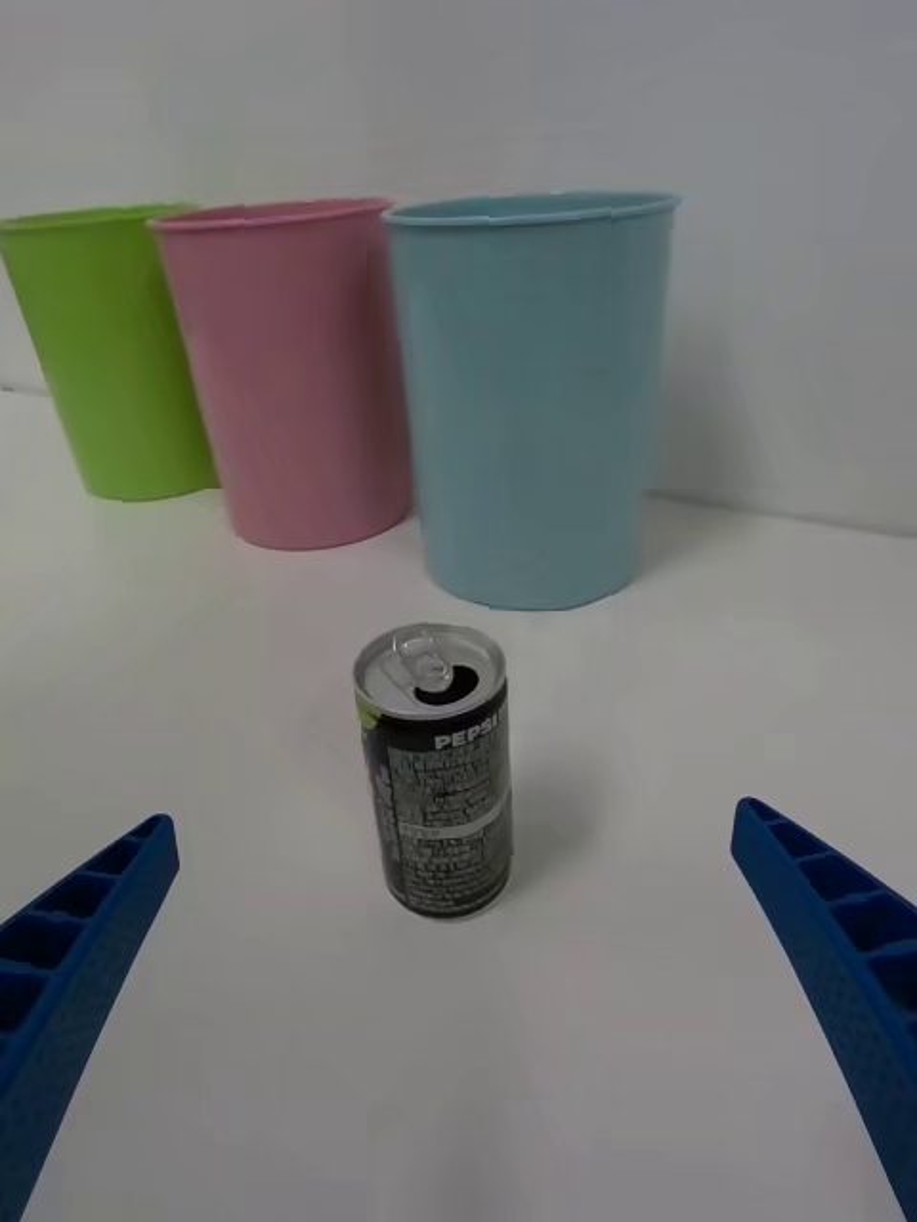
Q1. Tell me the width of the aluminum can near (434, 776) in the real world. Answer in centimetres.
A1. 4.9

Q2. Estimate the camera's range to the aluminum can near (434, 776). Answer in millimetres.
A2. 247

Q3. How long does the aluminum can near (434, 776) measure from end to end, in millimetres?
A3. 113

